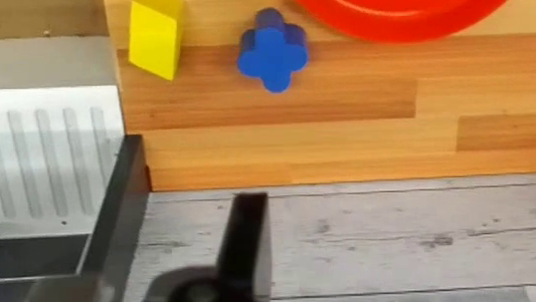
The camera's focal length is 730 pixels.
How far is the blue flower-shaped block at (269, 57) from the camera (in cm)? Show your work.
True span: about 4.0 cm
Opposite edges: (255, 79), (291, 24)
Span in the image = sqrt((291 - 255)^2 + (79 - 24)^2) = 66 px
Distance = focal length * true span / span in the image = 730 * 4.0 / 66 = 44.2 cm
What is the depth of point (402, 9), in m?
0.47
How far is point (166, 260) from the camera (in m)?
0.46
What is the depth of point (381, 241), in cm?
46.7
